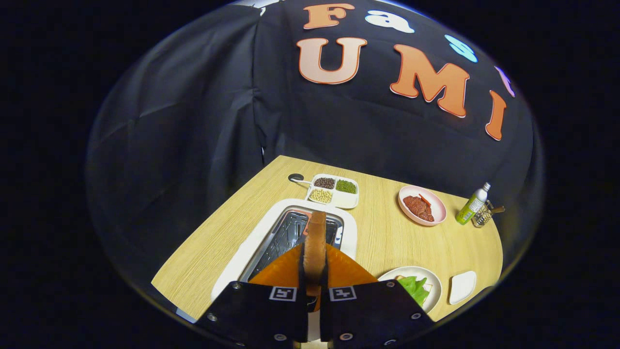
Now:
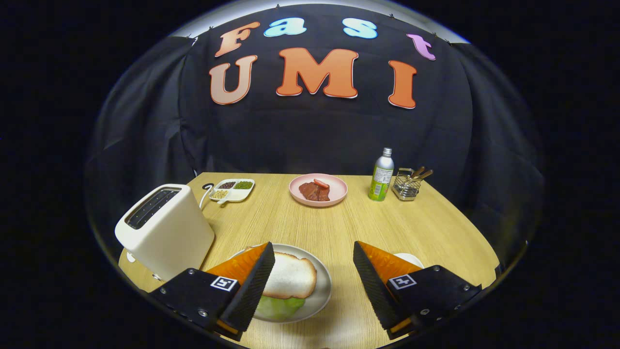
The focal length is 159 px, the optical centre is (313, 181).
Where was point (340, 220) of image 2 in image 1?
[441, 240]
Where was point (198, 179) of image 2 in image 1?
[277, 164]
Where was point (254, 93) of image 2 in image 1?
[358, 80]
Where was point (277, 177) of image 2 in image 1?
[375, 181]
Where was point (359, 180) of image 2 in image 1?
[446, 199]
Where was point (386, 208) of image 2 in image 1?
[467, 232]
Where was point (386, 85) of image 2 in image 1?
[485, 112]
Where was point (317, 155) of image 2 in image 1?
[413, 163]
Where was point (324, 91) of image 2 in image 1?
[438, 102]
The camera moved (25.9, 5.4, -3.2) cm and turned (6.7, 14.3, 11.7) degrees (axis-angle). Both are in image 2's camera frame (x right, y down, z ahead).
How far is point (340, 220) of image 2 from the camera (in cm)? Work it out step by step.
In image 1: (441, 240)
Lens distortion: too large to triangulate
Estimated depth ≈ 42.9 cm
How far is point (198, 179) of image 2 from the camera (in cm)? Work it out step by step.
In image 1: (277, 164)
Lens distortion: too large to triangulate
Estimated depth ≈ 64.4 cm
